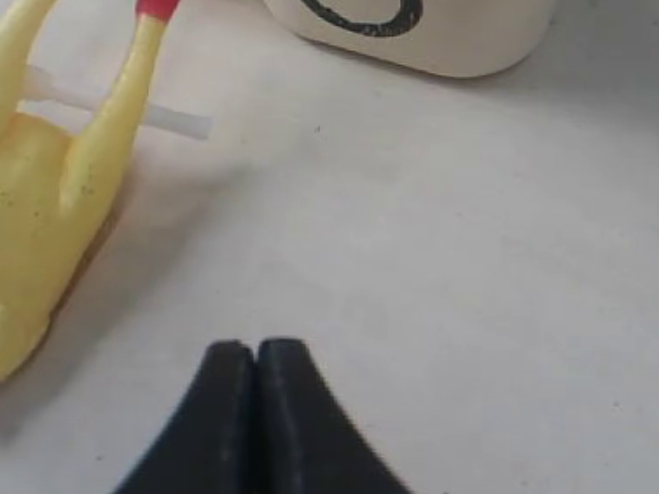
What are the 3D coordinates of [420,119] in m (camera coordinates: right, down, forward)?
(0.046, -0.064, 0.434)

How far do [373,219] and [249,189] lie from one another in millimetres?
62

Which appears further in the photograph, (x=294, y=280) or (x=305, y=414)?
(x=294, y=280)

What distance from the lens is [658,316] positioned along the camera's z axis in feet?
1.251

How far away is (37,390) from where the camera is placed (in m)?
0.372

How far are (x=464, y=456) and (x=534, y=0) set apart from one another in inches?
8.01

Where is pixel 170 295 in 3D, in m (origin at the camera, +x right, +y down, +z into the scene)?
(-0.073, 0.022, 0.391)

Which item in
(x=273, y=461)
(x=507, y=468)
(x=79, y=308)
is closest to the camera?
(x=273, y=461)

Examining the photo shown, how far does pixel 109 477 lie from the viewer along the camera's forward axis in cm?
35.4

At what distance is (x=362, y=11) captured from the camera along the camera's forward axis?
41.3 centimetres

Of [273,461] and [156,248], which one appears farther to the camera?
[156,248]

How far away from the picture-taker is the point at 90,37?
0.470 meters

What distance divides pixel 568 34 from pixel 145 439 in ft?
0.966

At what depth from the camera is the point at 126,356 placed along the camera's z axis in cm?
37.8

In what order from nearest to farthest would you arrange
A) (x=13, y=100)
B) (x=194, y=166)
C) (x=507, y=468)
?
(x=13, y=100), (x=507, y=468), (x=194, y=166)

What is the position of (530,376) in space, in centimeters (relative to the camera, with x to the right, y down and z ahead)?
(8.2, 5.3, 37.0)

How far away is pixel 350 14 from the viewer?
0.419 metres

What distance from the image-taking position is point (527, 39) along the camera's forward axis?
0.424 m

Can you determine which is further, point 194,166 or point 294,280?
point 194,166

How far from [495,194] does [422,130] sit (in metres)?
0.050

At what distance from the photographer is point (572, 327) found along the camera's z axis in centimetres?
38.0

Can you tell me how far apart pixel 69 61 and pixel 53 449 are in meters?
0.215

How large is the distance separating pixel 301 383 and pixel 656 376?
300 mm
